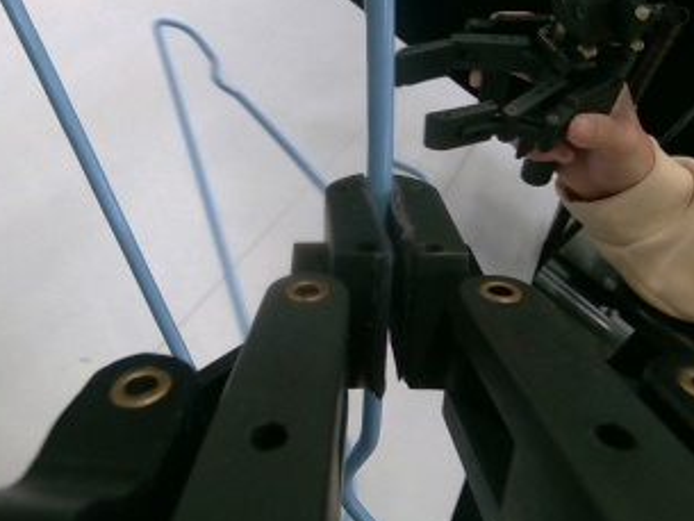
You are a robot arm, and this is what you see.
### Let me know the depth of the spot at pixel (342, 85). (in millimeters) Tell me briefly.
Close to 453 mm.

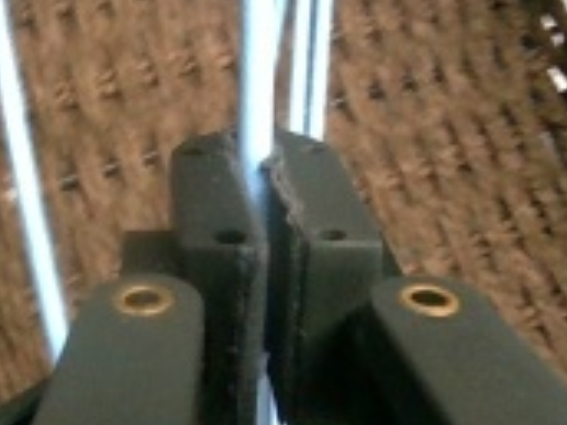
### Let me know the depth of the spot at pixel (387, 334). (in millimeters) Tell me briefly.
Close to 76 mm.

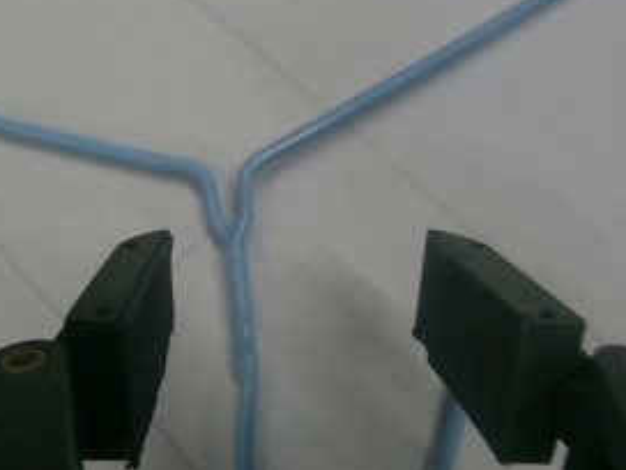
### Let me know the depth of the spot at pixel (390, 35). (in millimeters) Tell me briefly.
Close to 153 mm.

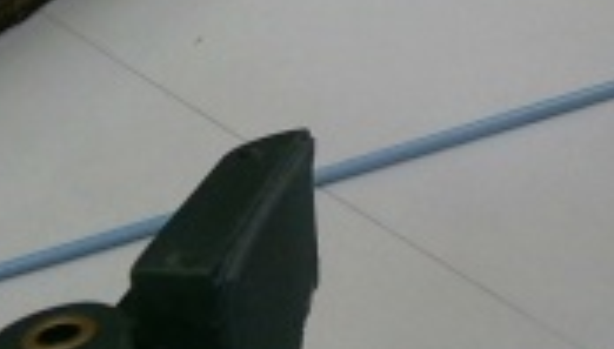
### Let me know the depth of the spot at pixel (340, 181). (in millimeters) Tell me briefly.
Close to 234 mm.

